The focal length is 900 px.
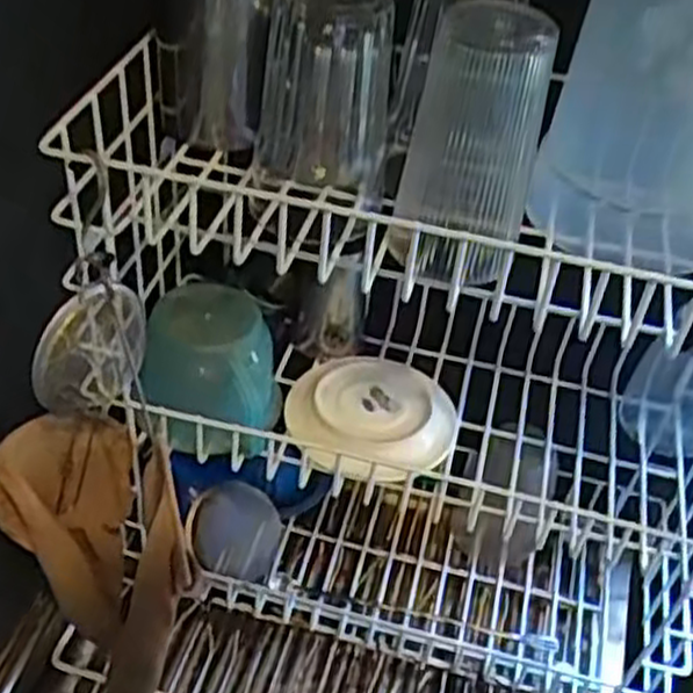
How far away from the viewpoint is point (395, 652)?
2.547ft

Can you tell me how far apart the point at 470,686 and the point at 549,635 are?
0.098 m

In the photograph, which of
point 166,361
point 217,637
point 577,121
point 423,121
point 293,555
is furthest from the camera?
point 293,555

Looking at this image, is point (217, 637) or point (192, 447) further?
point (217, 637)

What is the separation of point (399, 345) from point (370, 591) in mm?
242

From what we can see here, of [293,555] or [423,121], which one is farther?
[293,555]

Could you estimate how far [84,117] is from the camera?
0.564 m

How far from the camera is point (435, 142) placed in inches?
23.09

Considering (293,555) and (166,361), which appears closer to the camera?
(166,361)

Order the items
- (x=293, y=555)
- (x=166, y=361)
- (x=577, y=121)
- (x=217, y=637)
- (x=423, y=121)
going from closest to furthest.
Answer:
(x=423, y=121)
(x=166, y=361)
(x=577, y=121)
(x=217, y=637)
(x=293, y=555)

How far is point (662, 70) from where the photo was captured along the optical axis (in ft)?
2.128

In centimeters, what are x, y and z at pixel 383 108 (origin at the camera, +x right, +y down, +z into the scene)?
(2.2, -14.5, 56.5)

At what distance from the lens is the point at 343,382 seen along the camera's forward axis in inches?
28.23

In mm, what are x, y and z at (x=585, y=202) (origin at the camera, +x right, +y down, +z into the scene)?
(143, -86, 555)

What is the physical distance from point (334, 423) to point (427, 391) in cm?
8.9

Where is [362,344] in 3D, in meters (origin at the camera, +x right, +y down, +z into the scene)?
(0.014, -0.002, 0.774)

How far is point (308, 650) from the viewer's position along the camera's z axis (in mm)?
770

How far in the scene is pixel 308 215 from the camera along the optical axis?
504mm

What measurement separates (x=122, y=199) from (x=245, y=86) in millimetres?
112

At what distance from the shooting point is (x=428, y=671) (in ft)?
2.497

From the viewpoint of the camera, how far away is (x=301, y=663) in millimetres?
764

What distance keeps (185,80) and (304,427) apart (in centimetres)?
25.8

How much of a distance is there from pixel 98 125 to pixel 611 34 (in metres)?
0.319
